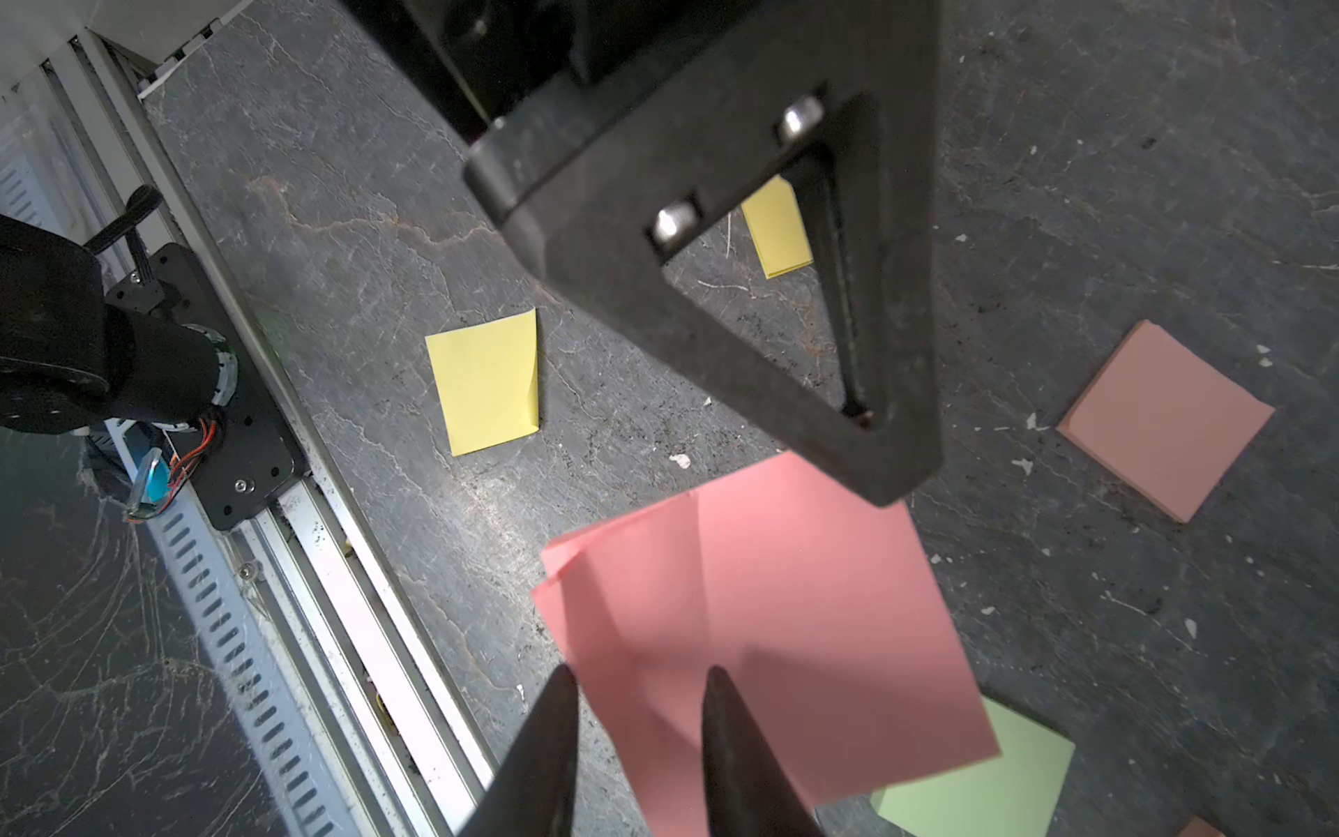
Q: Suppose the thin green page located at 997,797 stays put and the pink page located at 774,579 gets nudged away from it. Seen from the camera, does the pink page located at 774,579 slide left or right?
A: left
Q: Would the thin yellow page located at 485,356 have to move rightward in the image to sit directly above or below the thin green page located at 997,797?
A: yes
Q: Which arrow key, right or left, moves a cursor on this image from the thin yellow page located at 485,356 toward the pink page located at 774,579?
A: right
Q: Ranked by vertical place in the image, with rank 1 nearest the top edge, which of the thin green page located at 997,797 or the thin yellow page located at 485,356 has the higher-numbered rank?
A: the thin green page
